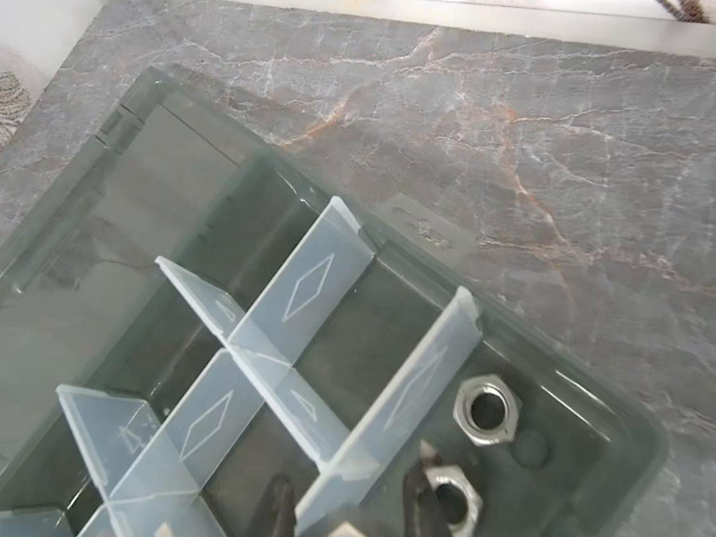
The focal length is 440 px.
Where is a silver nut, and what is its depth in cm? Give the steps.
Location: (486, 387)
Endpoints: (454, 410), (519, 410)
Size in pixels = 519 - 454 = 65 px
True size ≈ 2.5 cm
Distance = focal length × true size / size in pixels = 440 × 2.5 / 65 = 16.9 cm
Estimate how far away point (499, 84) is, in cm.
24.9
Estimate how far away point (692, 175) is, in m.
0.191
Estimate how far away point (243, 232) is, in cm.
23.3
